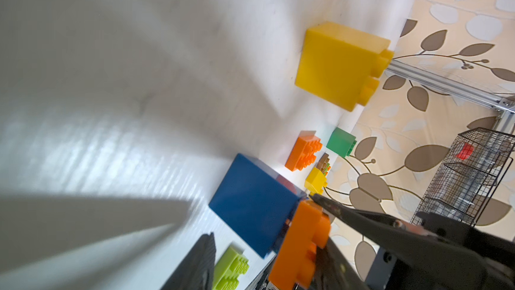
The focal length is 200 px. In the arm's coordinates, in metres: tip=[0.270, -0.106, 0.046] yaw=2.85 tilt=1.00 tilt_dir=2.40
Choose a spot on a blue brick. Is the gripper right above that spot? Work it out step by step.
Blue brick: at (255, 204)
Where the gripper would land: (254, 235)
Error right in the picture ≈ 0.010 m
Error up in the picture ≈ 0.008 m
Picture right, in the arm's axes = (cos(yaw), sin(yaw)) = (cos(2.85), sin(2.85)) = (-0.958, 0.287)
Picture up, in the arm's axes = (-sin(yaw), cos(yaw)) = (-0.287, -0.958)
Move = error right × picture right + error up × picture up = 0.010 × (-0.958, 0.287) + 0.008 × (-0.287, -0.958) = (-0.012, -0.005) m
Target = tip + move = (0.270, -0.106) + (-0.012, -0.005) = (0.258, -0.111) m
Distance to move = √((-0.012)² + (-0.005)²) = 0.013 m
Lined up (within 0.02 m)? 0.013 < 0.02, so yes
